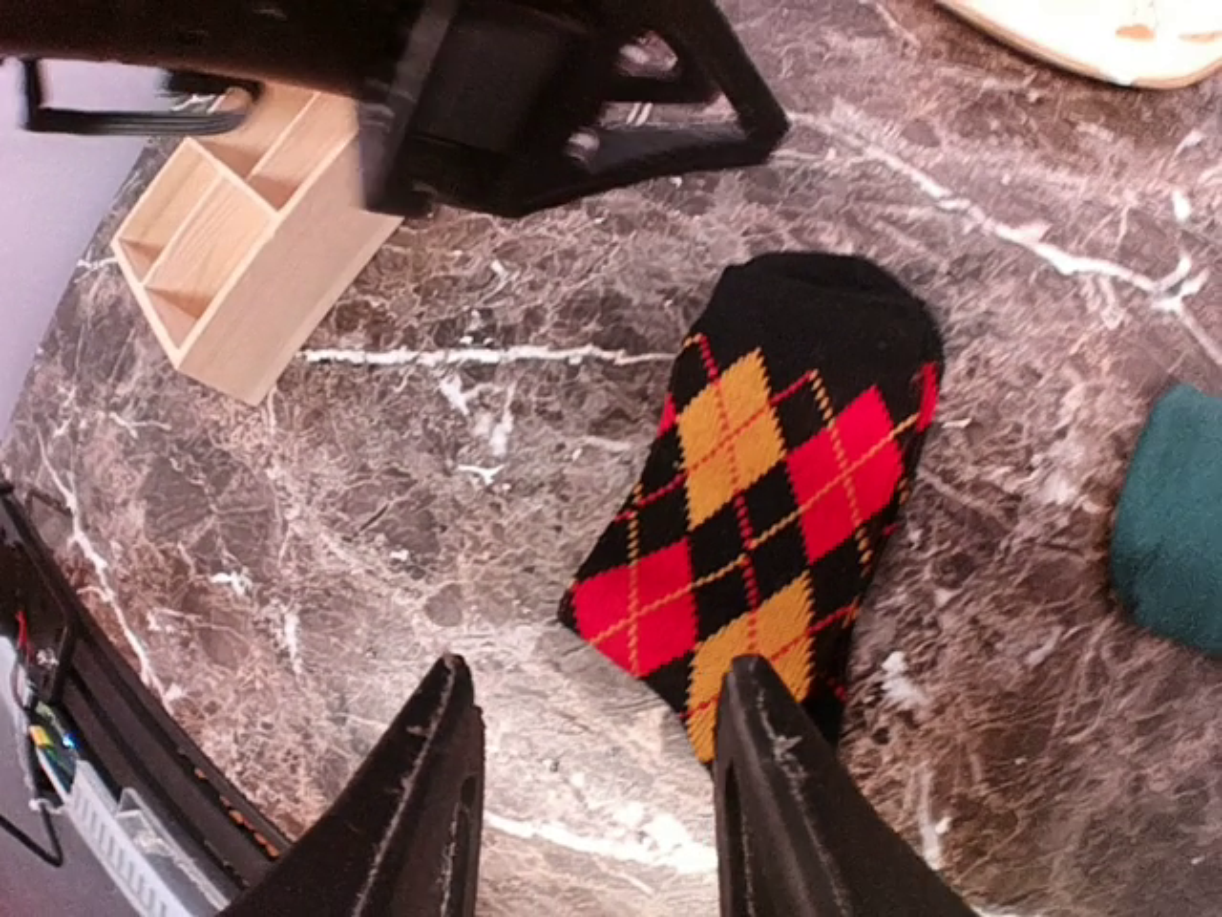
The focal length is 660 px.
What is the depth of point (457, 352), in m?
0.257
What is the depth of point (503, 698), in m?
0.214
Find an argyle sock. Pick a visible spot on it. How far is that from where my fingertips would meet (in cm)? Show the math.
Where the fingertips would meet: pixel (600, 693), depth ≈ 8.1 cm
Argyle sock: pixel (753, 526), depth ≈ 18.8 cm
Forward = object depth - fingertip depth = 18.8 - 8.1 = 10.7 cm
Right of the fingertips ≈ 4.6 cm
Down from the fingertips ≈ -1.1 cm
Total distance = √(forward² + right² + down²) = √(10.7² + 4.6² + (-1.1)²) = 11.7 cm
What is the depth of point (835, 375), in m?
0.191
